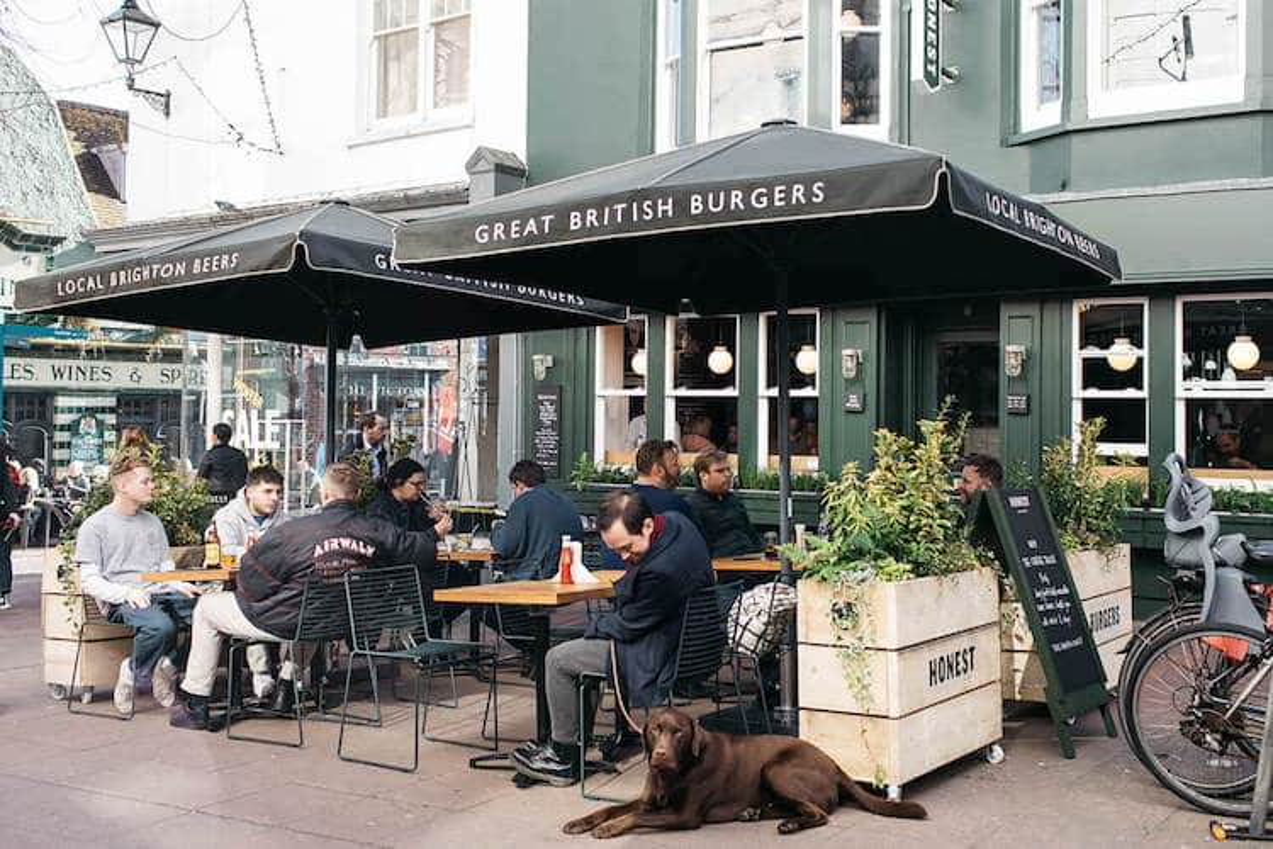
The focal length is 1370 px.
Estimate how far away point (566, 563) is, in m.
7.414
